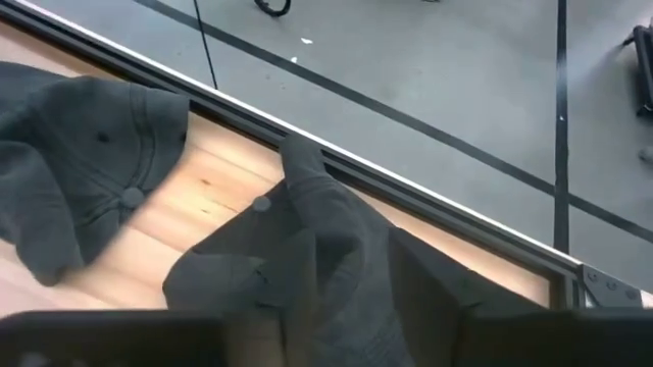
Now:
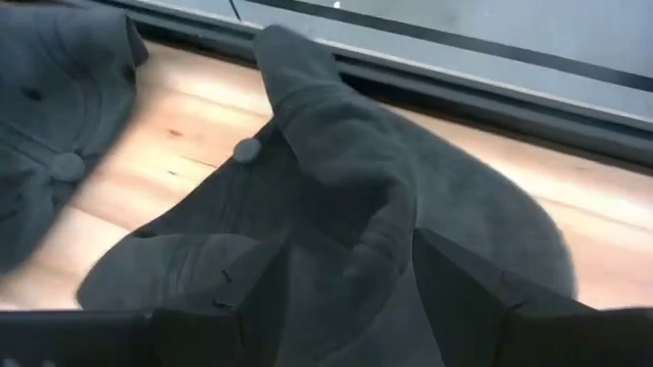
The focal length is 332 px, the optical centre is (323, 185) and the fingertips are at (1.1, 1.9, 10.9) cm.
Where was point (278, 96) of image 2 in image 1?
[295, 179]
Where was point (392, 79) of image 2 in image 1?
[354, 172]
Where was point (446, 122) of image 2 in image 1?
[379, 201]
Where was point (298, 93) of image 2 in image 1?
[308, 180]
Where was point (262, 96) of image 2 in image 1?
[269, 167]
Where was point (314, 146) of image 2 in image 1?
[314, 213]
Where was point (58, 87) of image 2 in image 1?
[124, 136]
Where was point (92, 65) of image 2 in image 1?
[157, 128]
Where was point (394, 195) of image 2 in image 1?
[357, 247]
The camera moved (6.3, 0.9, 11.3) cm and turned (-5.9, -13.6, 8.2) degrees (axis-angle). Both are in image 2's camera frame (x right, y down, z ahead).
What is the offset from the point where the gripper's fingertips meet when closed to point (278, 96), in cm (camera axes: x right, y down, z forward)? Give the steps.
Same point in image 1: (295, 179)
Lens distortion: small
With the camera's turn undone = (295, 179) rotated by (5.9, 13.6, -8.2) degrees = (371, 143)
Disparity in x = 371 − 278 = 93 px
Pixels from centre = 371 − 323 = 48 px
Depth = (focal length × move right − pixels from centre × move ahead) ÷ disparity = (332 × 6.3 − 48 × 11.3) ÷ 93 = (2091.6 − 542.4) ÷ 93 = 1549.2 ÷ 93 = 16.7 cm
Right of the camera = (x − centre x) × depth ÷ focal length = (278 − 323) × 16.7 ÷ 332 = -2.3 cm
Down from the camera = (y − centre y) × depth ÷ focal length = (96 − 185) × 16.7 ÷ 332 = -4.5 cm
Offset = (right, down, depth) − fingertips = (-2.3, -4.5, 16.7) − (1.1, 1.9, 10.9) = (-3.4, -6.4, 5.8) cm
Between the fingers? no
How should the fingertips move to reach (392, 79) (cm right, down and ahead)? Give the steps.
Same point in image 1: (354, 172)
Lens distortion: small
With the camera's turn undone = (354, 172) rotated by (5.9, 13.6, -8.2) degrees = (433, 125)
Disparity in y = 125 − 79 = 46 px
Pixels from centre = 125 − 185 = -60 px
Depth = (focal length × move down − pixels from centre × move ahead) ÷ disparity = (332 × 0.9 − (-60) × 11.3) ÷ 46 = (298.8 − (-678)) ÷ 46 = 976.8 ÷ 46 = 21.2 cm
Right of the camera = (x − centre x) × depth ÷ focal length = (392 − 323) × 21.2 ÷ 332 = 4.4 cm
Down from the camera = (y − centre y) × depth ÷ focal length = (79 − 185) × 21.2 ÷ 332 = -6.8 cm
Offset = (right, down, depth) − fingertips = (4.4, -6.8, 21.2) − (1.1, 1.9, 10.9) = (3.3, -8.7, 10.3) cm
Between the fingers? no
